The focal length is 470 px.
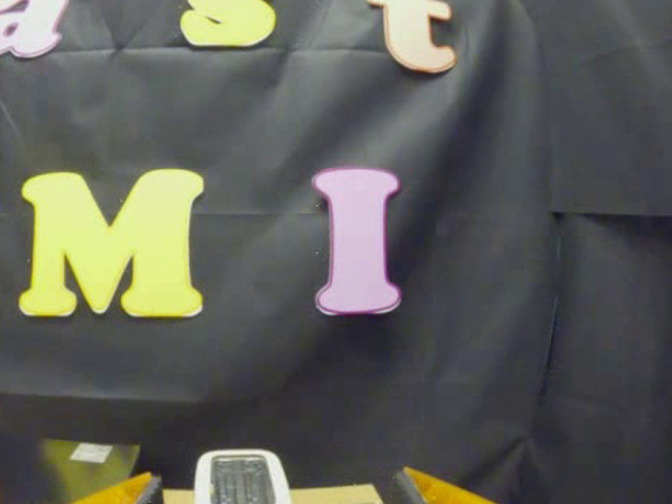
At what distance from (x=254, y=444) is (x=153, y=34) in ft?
3.18

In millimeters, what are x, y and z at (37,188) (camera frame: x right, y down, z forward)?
(-558, -156, 735)

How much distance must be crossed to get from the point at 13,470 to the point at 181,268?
0.50 m

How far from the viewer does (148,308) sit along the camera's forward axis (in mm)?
786

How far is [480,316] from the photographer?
932mm

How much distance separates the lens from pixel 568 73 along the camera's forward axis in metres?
0.87

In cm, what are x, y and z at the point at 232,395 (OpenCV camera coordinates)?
(-19.1, 30.6, 81.0)

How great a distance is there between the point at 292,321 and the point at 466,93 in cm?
66.0

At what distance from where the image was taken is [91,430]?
2.397 ft

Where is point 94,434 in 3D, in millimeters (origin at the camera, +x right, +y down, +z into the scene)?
(-461, 399, 731)

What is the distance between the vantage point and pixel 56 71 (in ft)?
2.40

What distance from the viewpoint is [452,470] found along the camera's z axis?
91.7 centimetres

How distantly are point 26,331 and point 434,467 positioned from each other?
92.4 cm

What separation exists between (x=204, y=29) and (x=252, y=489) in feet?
3.09

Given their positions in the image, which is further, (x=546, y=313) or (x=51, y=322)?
(x=546, y=313)

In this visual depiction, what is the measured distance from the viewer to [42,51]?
721mm

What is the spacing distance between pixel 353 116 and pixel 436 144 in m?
0.18

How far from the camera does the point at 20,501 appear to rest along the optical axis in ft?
1.16

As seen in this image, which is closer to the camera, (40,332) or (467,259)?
(40,332)

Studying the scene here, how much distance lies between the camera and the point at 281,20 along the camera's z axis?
33.75 inches
